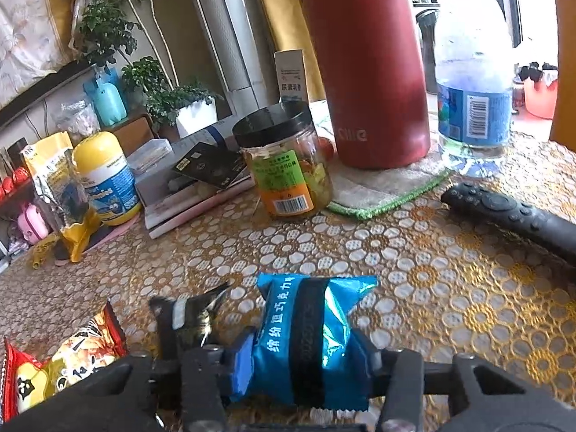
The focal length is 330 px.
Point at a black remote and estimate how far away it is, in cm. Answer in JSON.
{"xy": [530, 223], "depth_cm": 17.6}
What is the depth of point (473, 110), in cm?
21.3
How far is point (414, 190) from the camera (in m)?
0.256
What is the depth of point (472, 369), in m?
0.079
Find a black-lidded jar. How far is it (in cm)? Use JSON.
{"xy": [283, 165], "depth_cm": 23.3}
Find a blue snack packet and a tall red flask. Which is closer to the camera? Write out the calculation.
Blue snack packet: at (306, 323), depth ≈ 12.5 cm
Tall red flask: at (368, 59), depth ≈ 23.2 cm
Depths: 12.5 < 23.2
Closer: blue snack packet
